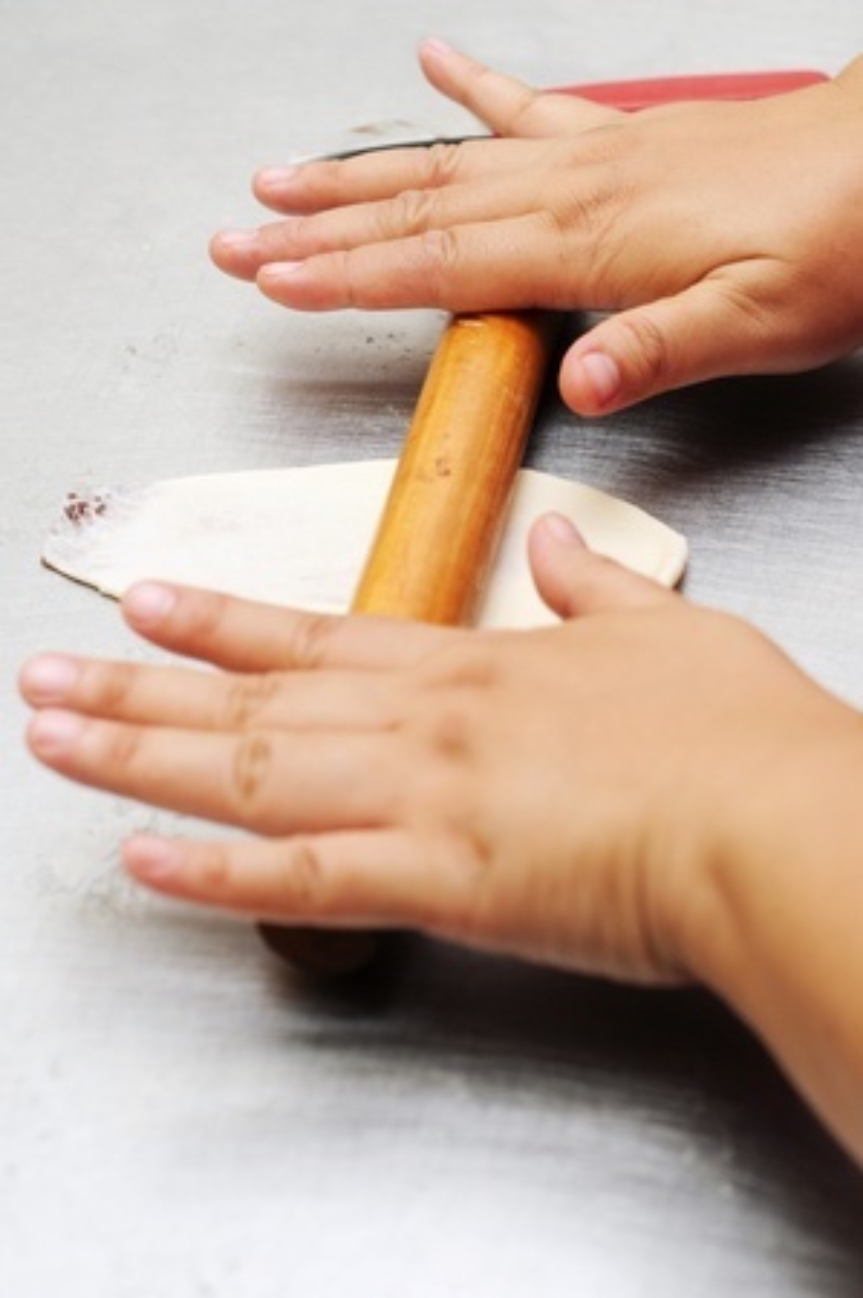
Please work out how wide the wooden rolling pin @ (445, 514) is. Measure in cm. Just the number.
2.2
Along whichever side is longest, how long is the pale dough @ (321, 535)? Measure in cm. Just the number.
12.6
What is the depth value of the wooden rolling pin @ (445, 514)? Measure in cm. Just the number.
50.5
